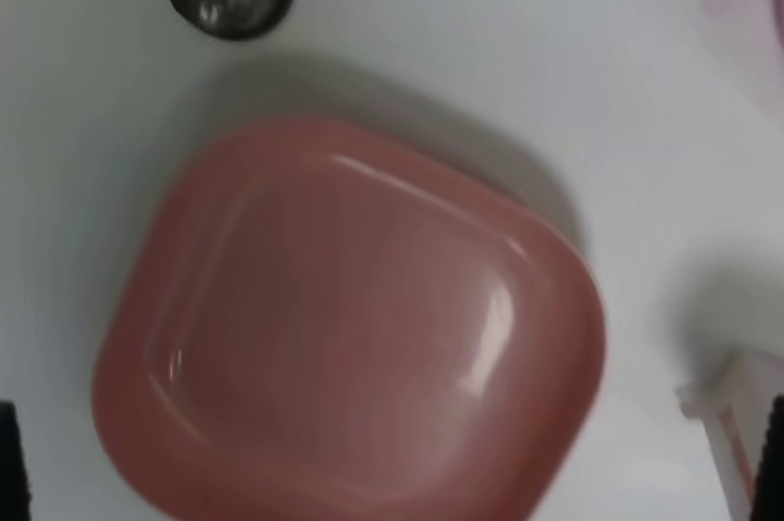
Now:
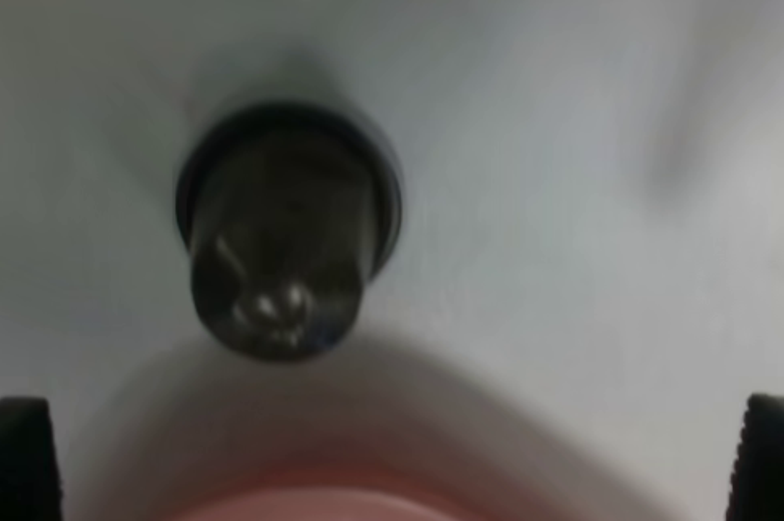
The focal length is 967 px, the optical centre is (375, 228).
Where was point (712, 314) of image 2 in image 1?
[509, 9]
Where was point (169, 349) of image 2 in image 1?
[188, 95]
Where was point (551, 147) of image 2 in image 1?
out of view
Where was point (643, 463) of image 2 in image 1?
[499, 128]
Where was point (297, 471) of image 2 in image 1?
[278, 164]
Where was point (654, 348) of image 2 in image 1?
[480, 40]
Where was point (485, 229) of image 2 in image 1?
out of view
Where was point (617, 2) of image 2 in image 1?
out of view
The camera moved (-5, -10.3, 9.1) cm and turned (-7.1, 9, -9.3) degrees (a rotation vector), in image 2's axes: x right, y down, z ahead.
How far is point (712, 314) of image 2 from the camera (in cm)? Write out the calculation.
Match in image 1: (509, 9)
Lens distortion: small
Without the rotation = (509, 9) rotated by (7.1, -9, 9.3) degrees = (403, -104)
Parallax in y = -104 - 314 = -418 px
Pixels from centre = -104 - 228 = -332 px
Depth = (focal length * move down - pixels from centre * move ahead) / parallax = (967 * (-10.3) - (-332) * 9.1) / (-418) = (-9960.1 - (-3021.2)) / (-418) = -6938.9 / (-418) = 16.6 cm
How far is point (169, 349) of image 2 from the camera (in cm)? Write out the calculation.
Match in image 1: (188, 95)
Lens distortion: small
Without the rotation = (188, 95) rotated by (7.1, -9, 9.3) degrees = (53, -82)
Parallax in y = -82 - 349 = -431 px
Pixels from centre = -82 - 228 = -310 px
Depth = (focal length * move down - pixels from centre * move ahead) / parallax = (967 * (-10.3) - (-310) * 9.1) / (-431) = (-9960.1 - (-2821)) / (-431) = -7139.1 / (-431) = 16.6 cm
